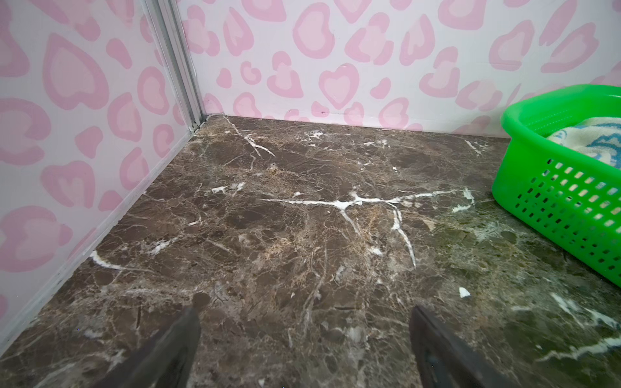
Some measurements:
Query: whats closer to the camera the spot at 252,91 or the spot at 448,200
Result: spot at 448,200
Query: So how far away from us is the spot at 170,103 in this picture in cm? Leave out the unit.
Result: 40.3
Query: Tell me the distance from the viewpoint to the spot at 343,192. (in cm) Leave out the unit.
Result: 28.9
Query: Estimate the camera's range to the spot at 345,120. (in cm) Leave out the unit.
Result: 44.8
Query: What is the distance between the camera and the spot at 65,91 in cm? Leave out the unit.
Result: 24.8
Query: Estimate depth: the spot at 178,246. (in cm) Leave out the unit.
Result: 22.9
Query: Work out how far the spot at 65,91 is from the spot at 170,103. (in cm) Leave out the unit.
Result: 16.4
